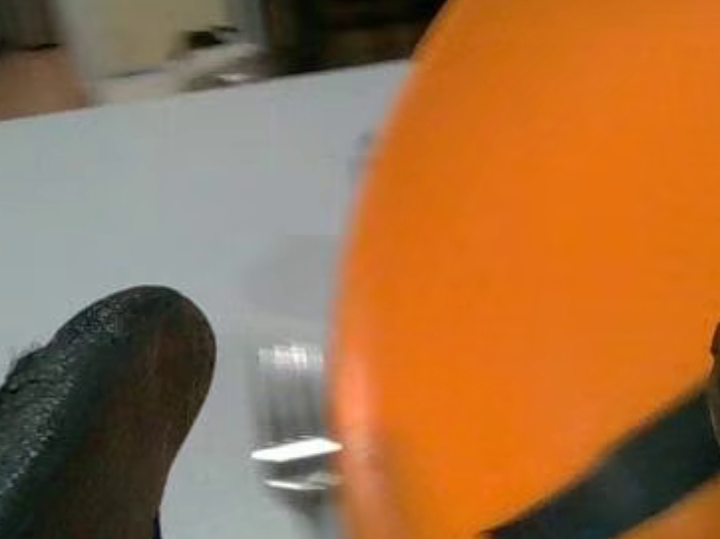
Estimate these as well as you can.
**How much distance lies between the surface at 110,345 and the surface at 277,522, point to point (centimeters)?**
around 22.4 cm

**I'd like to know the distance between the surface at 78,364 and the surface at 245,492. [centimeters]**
around 24.3 cm

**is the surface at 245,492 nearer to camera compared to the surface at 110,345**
no

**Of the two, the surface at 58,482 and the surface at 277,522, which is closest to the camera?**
the surface at 58,482

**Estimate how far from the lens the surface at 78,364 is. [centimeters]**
around 7.6 cm

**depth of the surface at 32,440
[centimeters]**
around 6.6 cm

